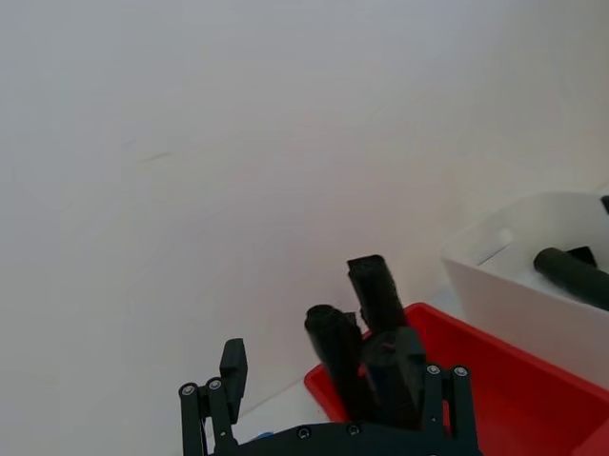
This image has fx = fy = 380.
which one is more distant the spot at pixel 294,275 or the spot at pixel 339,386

The spot at pixel 294,275.

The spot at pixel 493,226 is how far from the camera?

51.4 centimetres.

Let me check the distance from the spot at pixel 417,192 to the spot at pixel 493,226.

11.2 centimetres.

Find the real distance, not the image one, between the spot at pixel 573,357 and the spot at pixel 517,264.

20.0 centimetres.

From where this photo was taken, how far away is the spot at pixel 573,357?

35.0 centimetres.

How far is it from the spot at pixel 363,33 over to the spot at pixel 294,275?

32.9 centimetres.

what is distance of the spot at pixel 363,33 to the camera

48.1 centimetres.

